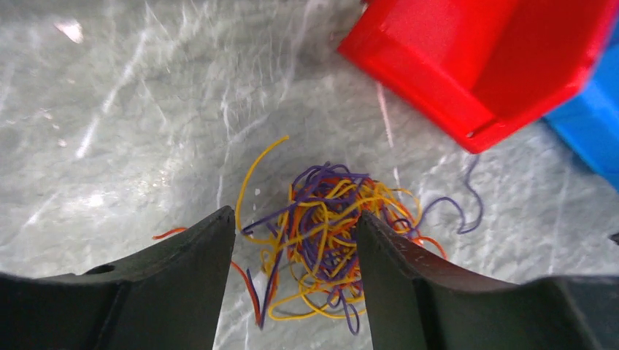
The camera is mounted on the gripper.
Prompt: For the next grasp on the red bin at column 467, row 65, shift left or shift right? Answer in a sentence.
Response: To center on the red bin, the arm must translate right.

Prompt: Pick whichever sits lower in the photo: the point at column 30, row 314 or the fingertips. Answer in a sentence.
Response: In the photo, the point at column 30, row 314 appears lower than the fingertips.

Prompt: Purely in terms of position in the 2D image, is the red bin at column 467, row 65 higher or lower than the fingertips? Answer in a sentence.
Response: In the 2D image, the red bin at column 467, row 65 appears higher than the fingertips.

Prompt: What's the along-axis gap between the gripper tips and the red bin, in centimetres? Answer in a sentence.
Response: Measured along the approach axis, the fingertips are short of the red bin by 13.9 cm.

